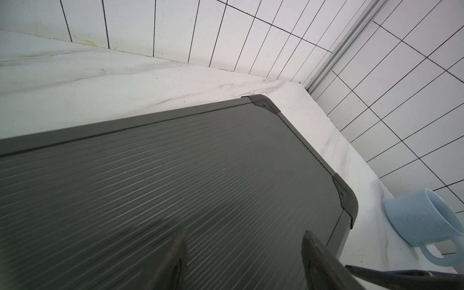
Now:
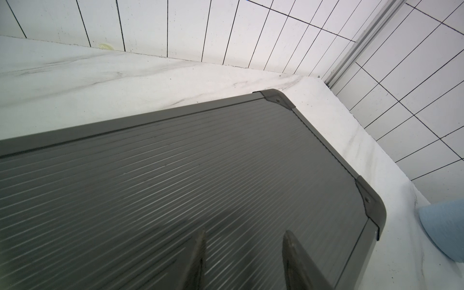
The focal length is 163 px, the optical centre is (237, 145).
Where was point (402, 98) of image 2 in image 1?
[372, 105]
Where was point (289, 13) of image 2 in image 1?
[272, 22]
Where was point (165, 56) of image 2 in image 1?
[151, 56]
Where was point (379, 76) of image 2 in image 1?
[352, 84]
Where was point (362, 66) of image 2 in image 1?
[338, 74]
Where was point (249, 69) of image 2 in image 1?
[235, 72]
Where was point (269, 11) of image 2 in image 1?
[254, 19]
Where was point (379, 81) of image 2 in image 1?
[352, 89]
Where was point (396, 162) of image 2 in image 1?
[367, 161]
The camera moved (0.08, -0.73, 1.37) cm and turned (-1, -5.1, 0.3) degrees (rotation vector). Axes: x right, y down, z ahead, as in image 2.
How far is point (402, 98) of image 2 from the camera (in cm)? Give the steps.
Match in image 1: (372, 105)
Lens distortion: small
Without the rotation = (372, 105) rotated by (1, 5.1, -0.3) degrees = (399, 98)
Disparity in x = 399 - 402 = -3 px, too small to triangulate
Depth by eye ≈ 48.3 cm
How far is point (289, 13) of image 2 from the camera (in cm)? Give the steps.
Match in image 1: (272, 22)
Lens distortion: small, but non-square pixels can throw off triangulation
Depth by eye ≈ 39.8 cm
